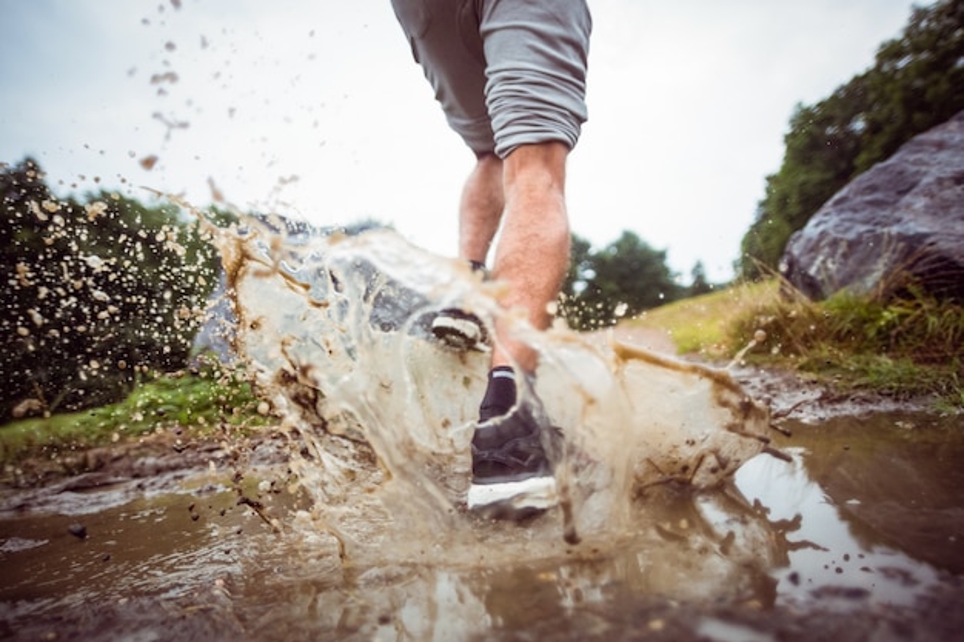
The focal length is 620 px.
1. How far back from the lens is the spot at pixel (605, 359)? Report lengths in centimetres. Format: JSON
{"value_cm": 65.4}
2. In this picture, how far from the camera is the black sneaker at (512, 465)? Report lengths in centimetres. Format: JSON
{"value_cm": 71.1}
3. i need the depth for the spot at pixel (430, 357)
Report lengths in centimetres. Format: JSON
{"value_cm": 99.7}
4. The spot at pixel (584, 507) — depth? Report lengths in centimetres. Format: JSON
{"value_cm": 67.7}
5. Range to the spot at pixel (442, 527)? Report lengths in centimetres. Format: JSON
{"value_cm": 70.9}
